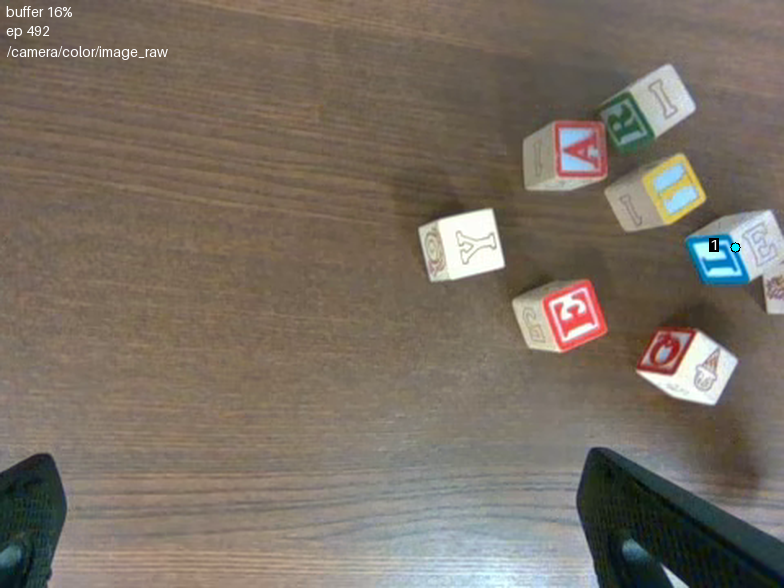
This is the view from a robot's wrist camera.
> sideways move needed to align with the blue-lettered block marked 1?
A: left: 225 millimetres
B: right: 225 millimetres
B
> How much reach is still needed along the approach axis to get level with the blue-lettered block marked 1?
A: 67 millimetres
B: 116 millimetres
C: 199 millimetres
C
